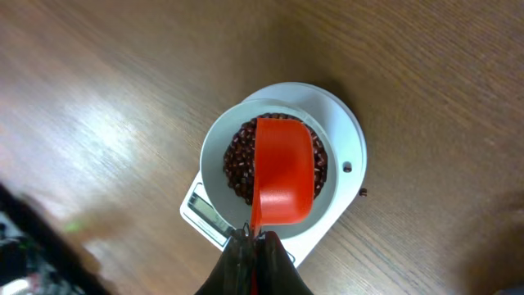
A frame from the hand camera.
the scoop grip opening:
27 mm
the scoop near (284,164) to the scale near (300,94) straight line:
144 mm
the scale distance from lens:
250 mm
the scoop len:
51 mm
